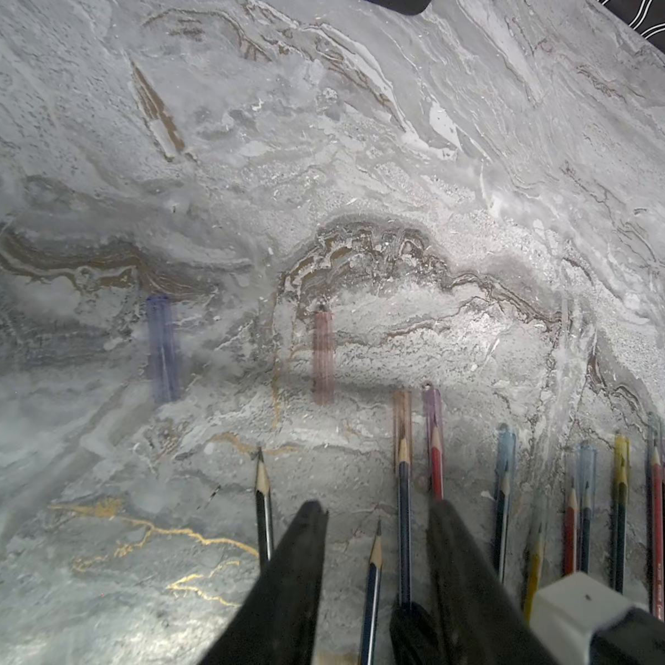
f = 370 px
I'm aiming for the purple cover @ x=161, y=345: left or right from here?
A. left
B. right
A
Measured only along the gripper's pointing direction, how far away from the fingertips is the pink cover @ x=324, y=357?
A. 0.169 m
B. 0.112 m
B
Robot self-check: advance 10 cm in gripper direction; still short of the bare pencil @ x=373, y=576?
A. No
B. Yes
A
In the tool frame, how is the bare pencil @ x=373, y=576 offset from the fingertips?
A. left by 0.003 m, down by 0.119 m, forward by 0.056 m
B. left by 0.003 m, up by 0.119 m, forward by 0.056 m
A
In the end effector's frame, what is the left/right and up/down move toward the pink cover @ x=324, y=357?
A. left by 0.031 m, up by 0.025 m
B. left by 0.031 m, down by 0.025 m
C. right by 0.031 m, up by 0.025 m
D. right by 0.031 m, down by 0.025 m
B
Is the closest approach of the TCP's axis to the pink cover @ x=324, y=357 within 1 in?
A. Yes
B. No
B
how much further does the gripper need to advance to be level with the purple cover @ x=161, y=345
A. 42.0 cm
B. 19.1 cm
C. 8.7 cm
C
